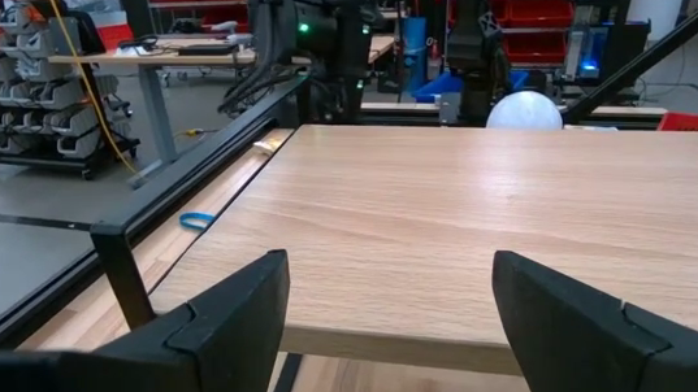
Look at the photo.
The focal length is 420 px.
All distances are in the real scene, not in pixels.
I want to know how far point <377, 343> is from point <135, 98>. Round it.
~4.17m

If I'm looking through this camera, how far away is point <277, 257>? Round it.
~0.10m

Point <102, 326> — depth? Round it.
~0.34m

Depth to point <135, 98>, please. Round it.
~3.73m

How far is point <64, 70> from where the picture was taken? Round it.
~2.49m

